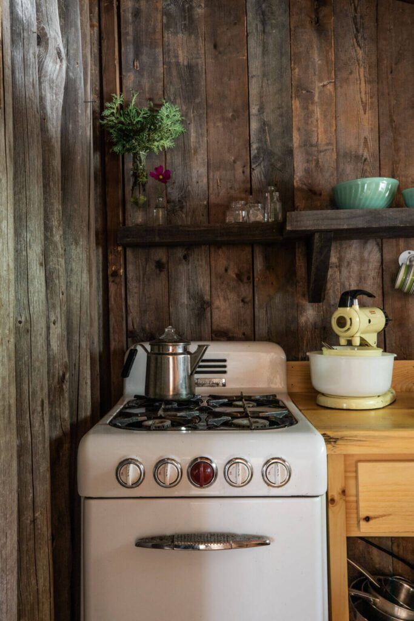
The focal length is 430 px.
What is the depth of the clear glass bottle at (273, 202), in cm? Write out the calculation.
Edge pixels: (273, 185), (273, 222)
Actual span ≈ 13.2 cm
Apparent span = 222 - 185 = 37 px
Distance from the camera = focal length × actual span / apparent span = 430 × 13.2 / 37 = 153.4 cm
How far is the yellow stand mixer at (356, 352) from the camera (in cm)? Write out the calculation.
Edge pixels: (356, 289), (356, 410)
Actual span ≈ 38.2 cm
Apparent span = 410 - 289 = 121 px
Distance from the camera = focal length × actual span / apparent span = 430 × 38.2 / 121 = 135.8 cm
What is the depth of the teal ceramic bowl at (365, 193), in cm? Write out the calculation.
Edge pixels: (332, 193), (396, 193)
Actual span ≈ 20.7 cm
Apparent span = 396 - 332 = 64 px
Distance from the camera = focal length × actual span / apparent span = 430 × 20.7 / 64 = 139.1 cm
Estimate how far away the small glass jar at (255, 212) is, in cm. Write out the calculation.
Edge pixels: (256, 203), (256, 222)
Actual span ≈ 6.9 cm
Apparent span = 222 - 203 = 19 px
Distance from the camera = focal length × actual span / apparent span = 430 × 6.9 / 19 = 156.2 cm
